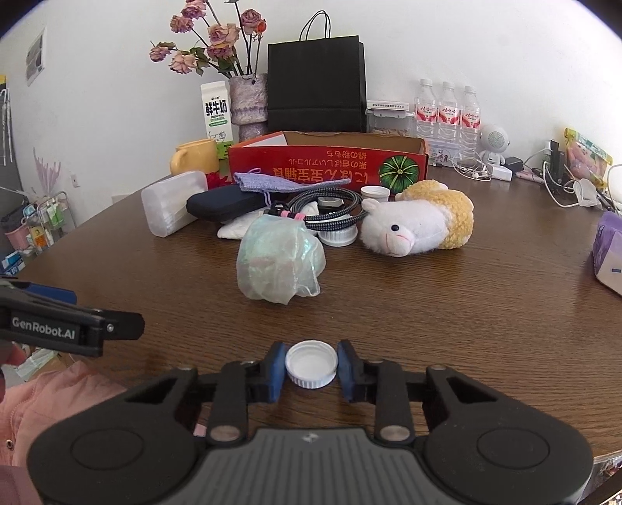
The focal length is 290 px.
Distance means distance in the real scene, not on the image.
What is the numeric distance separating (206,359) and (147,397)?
0.355 ft

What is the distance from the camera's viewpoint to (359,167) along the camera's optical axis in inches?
15.65

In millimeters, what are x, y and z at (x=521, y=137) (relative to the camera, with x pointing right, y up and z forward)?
(600, 410, 591)

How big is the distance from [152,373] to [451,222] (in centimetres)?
27.5

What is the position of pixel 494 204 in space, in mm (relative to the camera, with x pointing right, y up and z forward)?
(304, 126, 402)

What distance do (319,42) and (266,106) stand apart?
236 millimetres

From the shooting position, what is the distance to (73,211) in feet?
4.420

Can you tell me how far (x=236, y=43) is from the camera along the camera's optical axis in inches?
25.87

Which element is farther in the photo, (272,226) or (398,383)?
(272,226)

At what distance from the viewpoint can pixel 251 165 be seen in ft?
1.485

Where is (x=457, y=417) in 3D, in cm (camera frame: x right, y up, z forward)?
(3.5, -3.3, 5.8)

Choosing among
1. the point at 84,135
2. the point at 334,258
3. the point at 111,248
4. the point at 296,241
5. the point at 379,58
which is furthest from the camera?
the point at 84,135

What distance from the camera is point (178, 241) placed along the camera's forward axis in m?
0.316

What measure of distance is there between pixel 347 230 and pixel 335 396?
0.572 feet

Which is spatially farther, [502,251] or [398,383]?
[502,251]

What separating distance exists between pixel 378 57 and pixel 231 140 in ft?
1.575

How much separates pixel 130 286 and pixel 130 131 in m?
1.126

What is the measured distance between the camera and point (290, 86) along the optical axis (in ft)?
2.077

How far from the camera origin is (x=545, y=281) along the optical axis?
226 mm

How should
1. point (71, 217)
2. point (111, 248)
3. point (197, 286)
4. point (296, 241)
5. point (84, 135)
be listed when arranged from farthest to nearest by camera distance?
1. point (71, 217)
2. point (84, 135)
3. point (111, 248)
4. point (197, 286)
5. point (296, 241)

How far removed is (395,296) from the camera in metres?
0.221

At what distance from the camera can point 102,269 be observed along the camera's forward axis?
277 millimetres

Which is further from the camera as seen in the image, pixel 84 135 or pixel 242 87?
pixel 84 135
